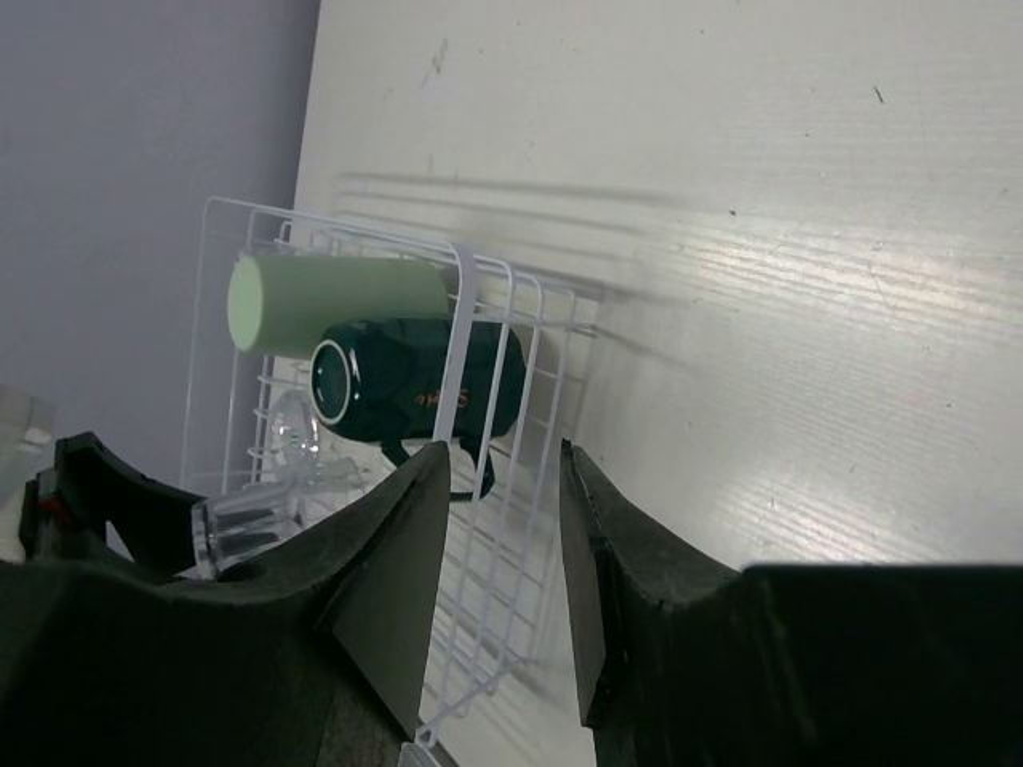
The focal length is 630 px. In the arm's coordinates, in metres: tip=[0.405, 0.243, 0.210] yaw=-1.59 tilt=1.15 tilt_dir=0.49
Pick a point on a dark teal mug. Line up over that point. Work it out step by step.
Dark teal mug: at (378, 371)
Going straight down, the gripper lands at: (835, 436)
Gap right in the image ≈ -0.183 m
Gap up in the image ≈ 0.031 m
Image right, in the arm's axes = (cos(yaw), sin(yaw)) = (cos(-1.59), sin(-1.59)) = (-0.019, -1.000)
Image up, in the arm's axes = (-sin(yaw), cos(yaw)) = (1.000, -0.019)
Move = gap right × image right + gap up × image up = -0.183 × (-0.019, -1.000) + 0.031 × (1.000, -0.019) = (0.034, 0.182) m
New position = tip + move = (0.405, 0.243) + (0.034, 0.182) = (0.439, 0.425) m
Distance to move = √(0.034² + 0.182²) = 0.185 m
Lined up to begin with (within 0.02 m)? 0.185 ≥ 0.02, so no
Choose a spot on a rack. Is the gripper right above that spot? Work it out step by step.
Rack: at (499, 550)
Going straight down, the gripper lands at: (835, 436)
Gap right in the image ≈ -0.229 m
Gap up in the image ≈ -0.087 m
Image right, in the arm's axes = (cos(yaw), sin(yaw)) = (cos(-1.59), sin(-1.59)) = (-0.019, -1.000)
Image up, in the arm's axes = (-sin(yaw), cos(yaw)) = (1.000, -0.019)
Move = gap right × image right + gap up × image up = -0.229 × (-0.019, -1.000) + (-0.087) × (1.000, -0.019) = (-0.083, 0.231) m
New position = tip + move = (0.405, 0.243) + (-0.083, 0.231) = (0.322, 0.474) m
Distance to move = √((-0.083)² + 0.231²) = 0.245 m
Lined up (within 0.02 m)? 0.245 ≥ 0.02, so no
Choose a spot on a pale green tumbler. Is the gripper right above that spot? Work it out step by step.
Pale green tumbler: at (285, 299)
Going straight down, the gripper lands at: (835, 436)
Gap right in the image ≈ -0.260 m
Gap up in the image ≈ 0.078 m
Image right, in the arm's axes = (cos(yaw), sin(yaw)) = (cos(-1.59), sin(-1.59)) = (-0.019, -1.000)
Image up, in the arm's axes = (-sin(yaw), cos(yaw)) = (1.000, -0.019)
Move = gap right × image right + gap up × image up = -0.260 × (-0.019, -1.000) + 0.078 × (1.000, -0.019) = (0.083, 0.259) m
New position = tip + move = (0.405, 0.243) + (0.083, 0.259) = (0.488, 0.502) m
Distance to move = √(0.083² + 0.259²) = 0.272 m
Lined up (within 0.02 m)? 0.272 ≥ 0.02, so no
